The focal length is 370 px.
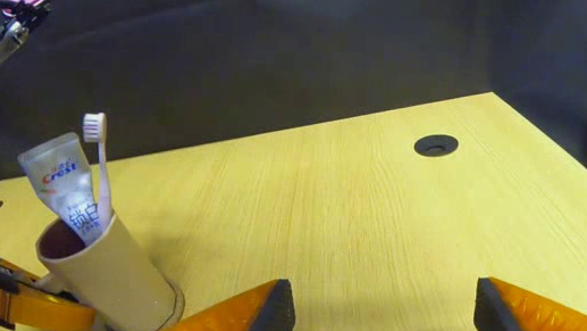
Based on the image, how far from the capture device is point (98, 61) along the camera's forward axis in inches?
18.22

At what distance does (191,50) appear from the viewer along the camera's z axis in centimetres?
45.5

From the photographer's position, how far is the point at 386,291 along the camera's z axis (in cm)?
24.0

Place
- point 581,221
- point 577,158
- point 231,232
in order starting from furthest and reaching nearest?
point 577,158
point 231,232
point 581,221

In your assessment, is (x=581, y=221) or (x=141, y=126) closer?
(x=581, y=221)

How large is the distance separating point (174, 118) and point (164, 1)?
200 mm

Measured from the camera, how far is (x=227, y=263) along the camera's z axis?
0.31m

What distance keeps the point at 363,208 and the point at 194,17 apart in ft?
1.10

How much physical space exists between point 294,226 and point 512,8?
418mm

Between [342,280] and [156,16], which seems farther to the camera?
[156,16]

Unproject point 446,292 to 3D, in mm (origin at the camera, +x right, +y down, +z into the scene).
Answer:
(100, 103, 222)

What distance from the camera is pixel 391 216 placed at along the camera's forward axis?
313 millimetres

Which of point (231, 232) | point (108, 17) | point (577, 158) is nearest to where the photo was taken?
point (231, 232)

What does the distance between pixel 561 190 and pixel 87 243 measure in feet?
1.29

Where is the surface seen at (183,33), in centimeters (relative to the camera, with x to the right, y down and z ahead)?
(-15.2, -18.8, 43.7)

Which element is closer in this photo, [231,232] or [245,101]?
[231,232]

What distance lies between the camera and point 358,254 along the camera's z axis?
28.2 cm

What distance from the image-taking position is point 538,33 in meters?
0.40

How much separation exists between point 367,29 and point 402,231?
0.960 feet

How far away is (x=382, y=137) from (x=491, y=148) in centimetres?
14.0

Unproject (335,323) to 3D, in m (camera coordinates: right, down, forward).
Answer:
(0.023, 0.122, 0.227)

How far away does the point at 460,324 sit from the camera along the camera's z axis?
0.20m

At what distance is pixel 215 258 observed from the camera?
0.32m
